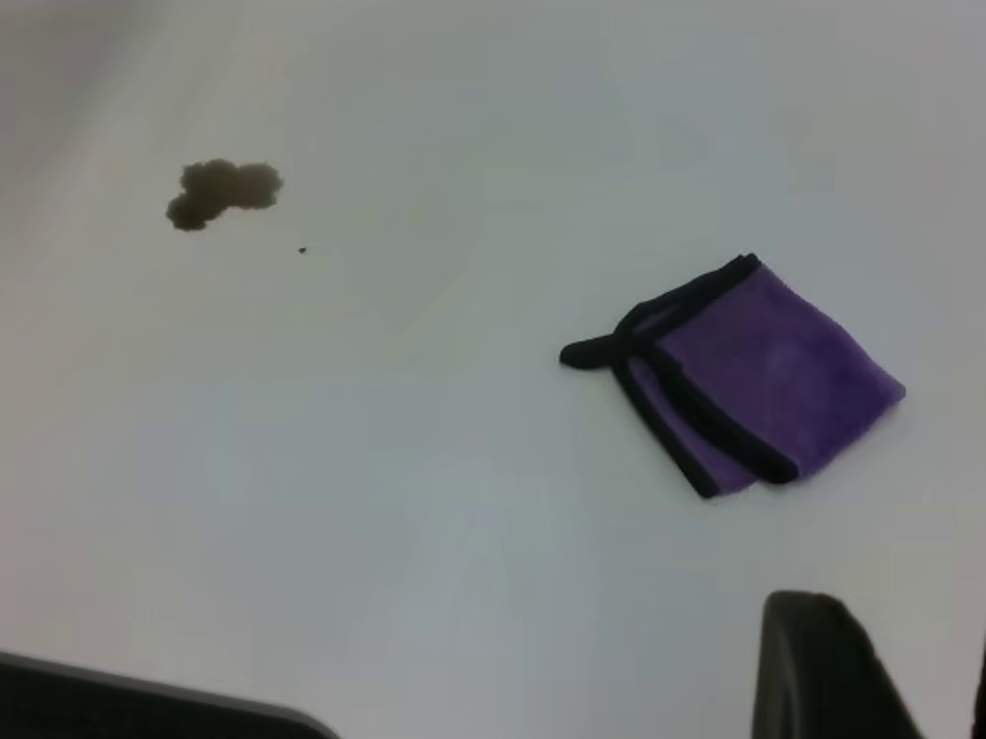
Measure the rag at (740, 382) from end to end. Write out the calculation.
Physical size ≈ 11.9 cm
Opposite edges: (654, 299), (826, 464)
Apparent size = √((826 − 654)² + (464 − 299)²) = 238 px
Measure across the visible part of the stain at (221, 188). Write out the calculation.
Physical size ≈ 6.2 cm
Opposite edges: (169, 205), (277, 170)
Apparent size = √((277 − 169)² + (205 − 170)²) = 114 px
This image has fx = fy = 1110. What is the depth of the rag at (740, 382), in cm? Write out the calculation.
Depth = focal length × physical size ÷ apparent size = 1110 × 11.9 ÷ 238 = 55.5 cm
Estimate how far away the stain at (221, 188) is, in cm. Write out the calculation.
Depth = focal length × physical size ÷ apparent size = 1110 × 6.2 ÷ 114 = 60.4 cm
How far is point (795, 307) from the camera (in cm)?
57.2
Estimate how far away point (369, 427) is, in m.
0.539
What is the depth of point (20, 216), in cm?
60.8
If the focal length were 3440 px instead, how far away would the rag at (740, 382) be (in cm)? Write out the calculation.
Depth = focal length × physical size ÷ apparent size = 3440 × 11.9 ÷ 238 = 172.0 cm
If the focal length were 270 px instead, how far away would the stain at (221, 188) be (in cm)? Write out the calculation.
Depth = focal length × physical size ÷ apparent size = 270 × 6.2 ÷ 114 = 14.7 cm
